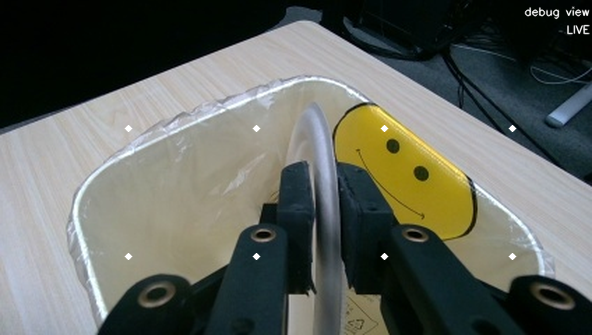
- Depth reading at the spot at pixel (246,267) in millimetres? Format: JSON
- {"result_mm": 62}
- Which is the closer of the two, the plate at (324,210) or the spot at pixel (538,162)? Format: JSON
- {"result": "plate at (324,210)"}
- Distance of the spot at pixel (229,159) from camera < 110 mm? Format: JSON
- {"result": false}
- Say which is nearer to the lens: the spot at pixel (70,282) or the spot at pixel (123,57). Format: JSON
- {"result": "spot at pixel (70,282)"}
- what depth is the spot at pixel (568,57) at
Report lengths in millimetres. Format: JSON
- {"result_mm": 1680}
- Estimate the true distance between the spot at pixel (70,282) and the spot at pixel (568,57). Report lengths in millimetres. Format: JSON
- {"result_mm": 2337}
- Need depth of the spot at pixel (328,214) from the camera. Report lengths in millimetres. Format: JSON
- {"result_mm": 88}
